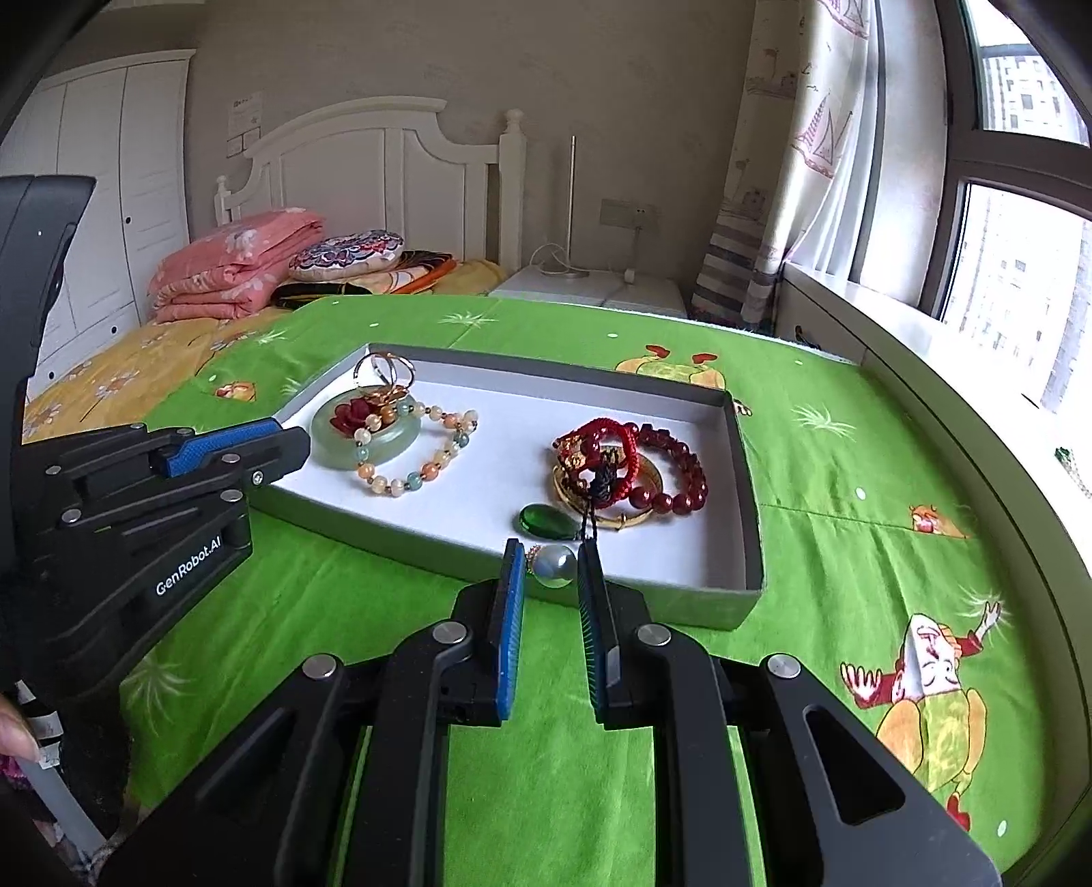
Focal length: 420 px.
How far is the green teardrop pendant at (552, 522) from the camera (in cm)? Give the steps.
True span ≈ 3.1 cm
Opposite edges: (519, 517), (579, 527)
Span in pixels = √((579 - 519)² + (527 - 517)²) = 61 px
Depth = focal length · true span / span in pixels = 420 · 3.1 / 61 = 21.3 cm
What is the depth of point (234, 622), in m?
0.153
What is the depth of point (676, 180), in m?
1.098
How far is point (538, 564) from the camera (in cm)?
11.8
